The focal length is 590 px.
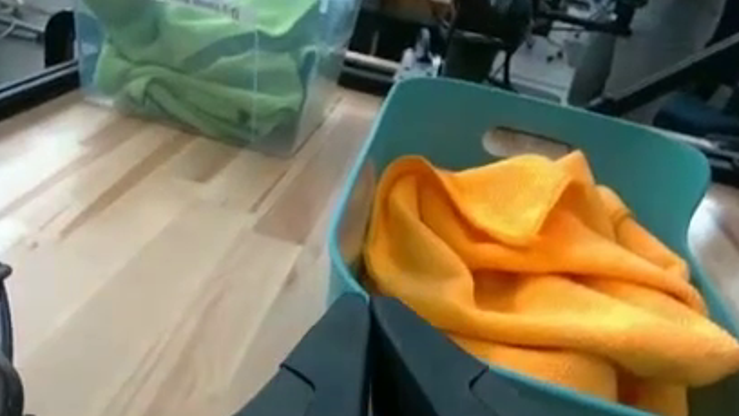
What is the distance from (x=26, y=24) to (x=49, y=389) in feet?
12.338

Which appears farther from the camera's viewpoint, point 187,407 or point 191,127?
point 191,127

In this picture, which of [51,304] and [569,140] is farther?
[569,140]

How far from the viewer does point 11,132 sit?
0.443m

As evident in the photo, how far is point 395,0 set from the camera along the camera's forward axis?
1.683 meters

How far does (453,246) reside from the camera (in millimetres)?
281

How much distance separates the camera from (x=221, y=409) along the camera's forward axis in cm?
26.3

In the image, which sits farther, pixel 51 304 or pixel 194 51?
pixel 194 51

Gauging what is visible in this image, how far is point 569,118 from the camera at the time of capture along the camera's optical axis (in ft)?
1.277

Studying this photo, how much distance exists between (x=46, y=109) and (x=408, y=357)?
0.517 m

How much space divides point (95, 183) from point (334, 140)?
0.235m

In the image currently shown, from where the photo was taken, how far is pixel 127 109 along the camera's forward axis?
0.520 meters

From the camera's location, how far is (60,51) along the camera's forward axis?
0.628 metres

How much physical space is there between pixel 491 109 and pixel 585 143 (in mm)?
64

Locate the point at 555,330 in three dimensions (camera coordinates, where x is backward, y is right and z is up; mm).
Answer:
(-221, 68, -45)

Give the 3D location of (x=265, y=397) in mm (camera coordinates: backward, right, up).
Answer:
(-65, -12, -21)

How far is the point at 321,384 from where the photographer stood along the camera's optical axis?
0.225 feet

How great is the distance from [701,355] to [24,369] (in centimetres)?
28.2

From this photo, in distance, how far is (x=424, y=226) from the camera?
0.281 metres

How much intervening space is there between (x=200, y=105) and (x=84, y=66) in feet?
0.383

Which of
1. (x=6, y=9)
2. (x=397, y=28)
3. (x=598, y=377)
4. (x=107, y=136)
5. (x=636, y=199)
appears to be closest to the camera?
(x=598, y=377)

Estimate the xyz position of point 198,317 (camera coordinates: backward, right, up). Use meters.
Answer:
(-0.312, -0.094, -0.060)

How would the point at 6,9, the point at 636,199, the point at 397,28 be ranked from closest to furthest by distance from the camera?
the point at 636,199
the point at 397,28
the point at 6,9
